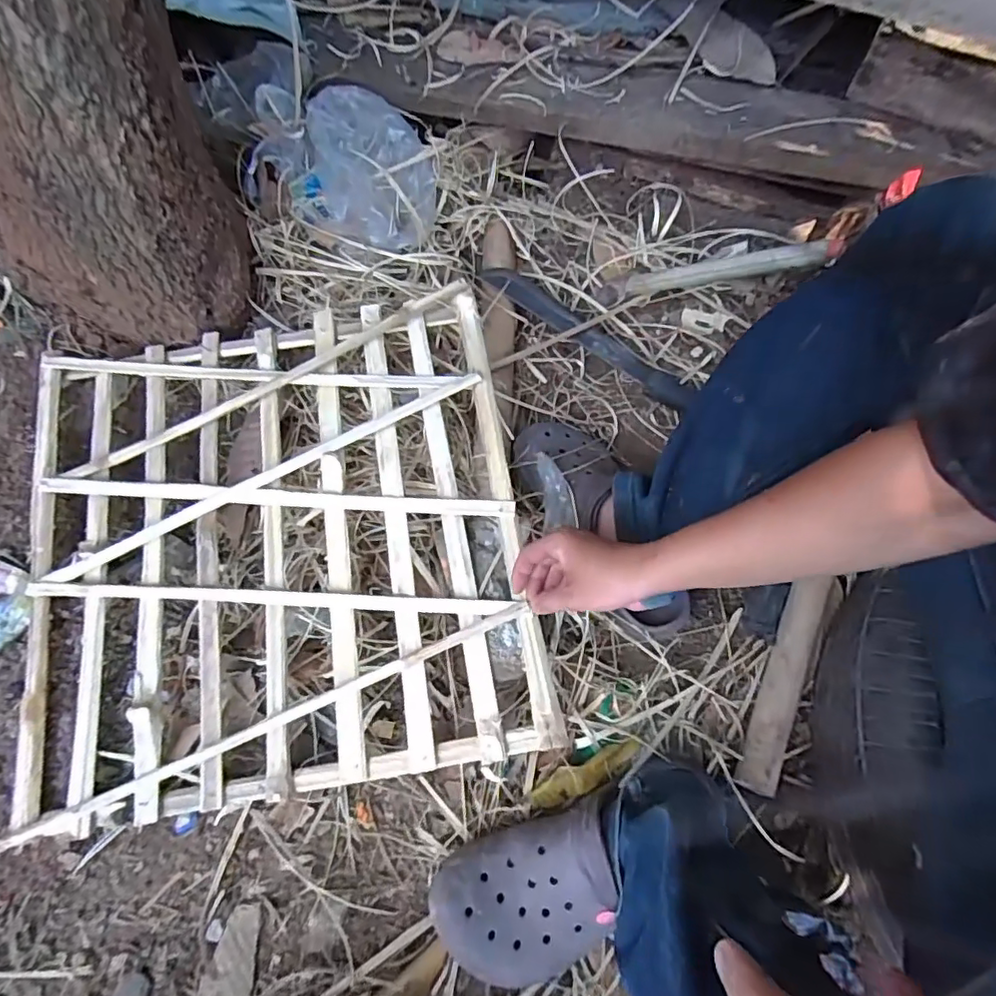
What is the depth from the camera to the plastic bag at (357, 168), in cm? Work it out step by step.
Opposite edges: (365, 89), (365, 245)
True size across the view ≈ 21.5 cm
Size in pixels = 245 - 89 = 156 px
Focal length ≈ 570 px
Depth = focal length × true size / size in pixels = 570 × 21.5 / 156 = 78.6 cm
